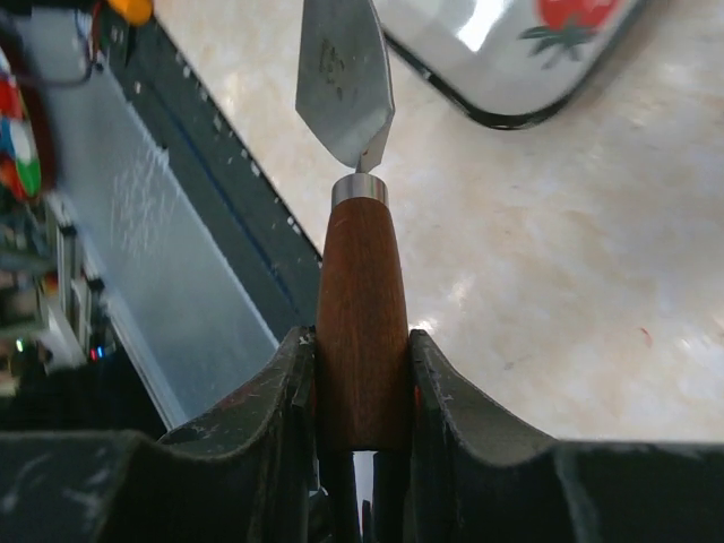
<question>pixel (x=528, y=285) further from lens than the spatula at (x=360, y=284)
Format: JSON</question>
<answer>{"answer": true}</answer>
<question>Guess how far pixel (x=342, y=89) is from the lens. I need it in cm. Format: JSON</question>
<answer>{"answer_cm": 20.1}</answer>
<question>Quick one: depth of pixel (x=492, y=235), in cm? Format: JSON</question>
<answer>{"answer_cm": 26.7}</answer>
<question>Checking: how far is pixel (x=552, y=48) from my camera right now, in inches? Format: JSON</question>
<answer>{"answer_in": 8.3}</answer>
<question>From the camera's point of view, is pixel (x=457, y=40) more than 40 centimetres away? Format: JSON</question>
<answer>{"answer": false}</answer>
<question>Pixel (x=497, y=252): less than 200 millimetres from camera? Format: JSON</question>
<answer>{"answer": false}</answer>
